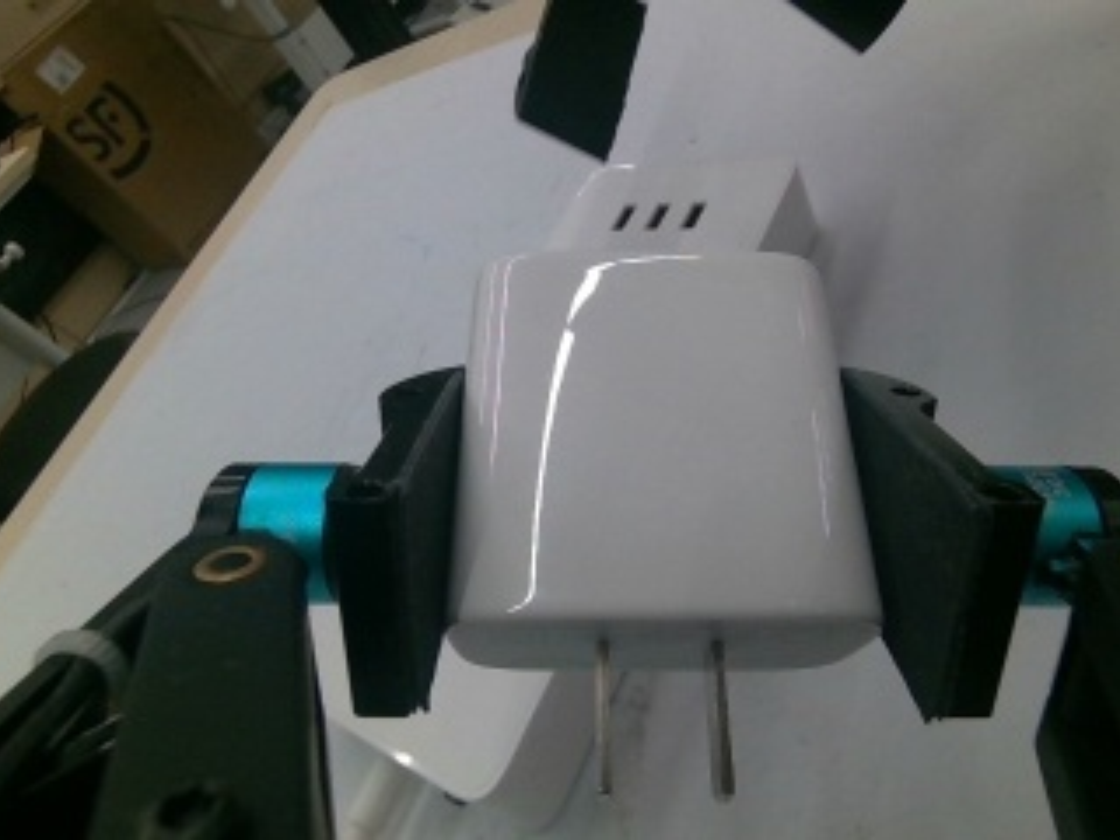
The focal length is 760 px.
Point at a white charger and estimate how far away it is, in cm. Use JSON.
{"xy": [659, 551], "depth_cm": 7.3}
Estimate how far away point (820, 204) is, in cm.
27.5
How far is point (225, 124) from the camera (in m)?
2.353
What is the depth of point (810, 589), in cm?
7.2
